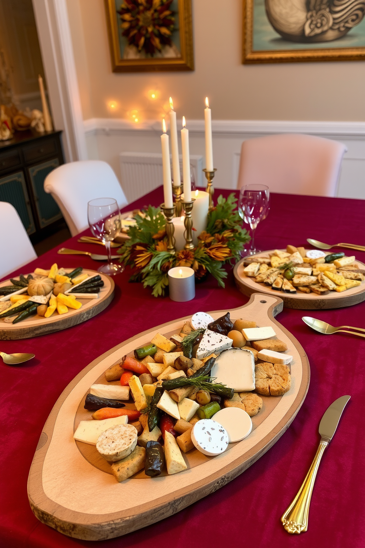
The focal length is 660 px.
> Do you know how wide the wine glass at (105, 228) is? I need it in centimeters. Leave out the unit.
8
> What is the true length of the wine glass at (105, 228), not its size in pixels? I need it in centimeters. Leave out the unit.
20
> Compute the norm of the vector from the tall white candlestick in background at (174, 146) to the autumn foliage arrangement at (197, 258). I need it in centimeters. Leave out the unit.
28
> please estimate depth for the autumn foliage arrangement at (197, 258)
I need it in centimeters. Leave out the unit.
164
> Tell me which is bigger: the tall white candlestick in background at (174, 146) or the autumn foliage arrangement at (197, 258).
autumn foliage arrangement
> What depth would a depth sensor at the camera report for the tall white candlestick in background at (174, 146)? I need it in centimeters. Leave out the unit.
163
